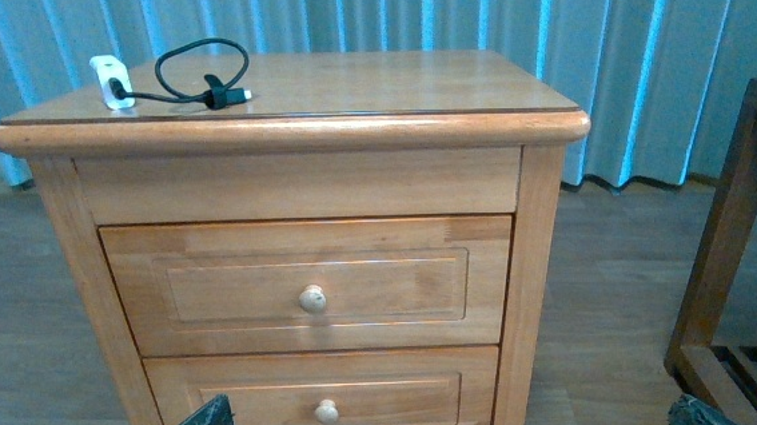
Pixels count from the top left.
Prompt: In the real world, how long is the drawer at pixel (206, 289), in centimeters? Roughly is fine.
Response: 37

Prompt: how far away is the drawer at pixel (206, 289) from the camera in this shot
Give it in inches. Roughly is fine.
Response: 20

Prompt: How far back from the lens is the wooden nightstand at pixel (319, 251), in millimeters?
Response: 490

